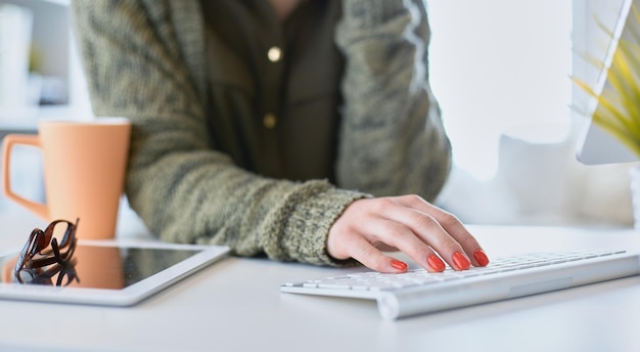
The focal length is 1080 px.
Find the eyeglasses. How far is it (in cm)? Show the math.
Pixel: (48, 257)
Endpoints: (23, 282), (78, 219)
Span in the image = sqrt((78 - 23)**2 + (282 - 219)**2) = 84 px
Physical span ~ 7.9 cm
Distance = focal length * physical span / span in the image = 1080 * 7.9 / 84 = 101.6 cm
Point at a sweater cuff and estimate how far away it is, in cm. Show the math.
Pixel: (317, 226)
Endpoints: (298, 260), (337, 189)
Span in the image = sqrt((337 - 298)**2 + (260 - 189)**2) = 81 px
Physical span ~ 8.2 cm
Distance = focal length * physical span / span in the image = 1080 * 8.2 / 81 = 109.3 cm
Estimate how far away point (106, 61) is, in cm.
133.9
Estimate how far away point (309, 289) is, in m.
0.93
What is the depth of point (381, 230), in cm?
102.9
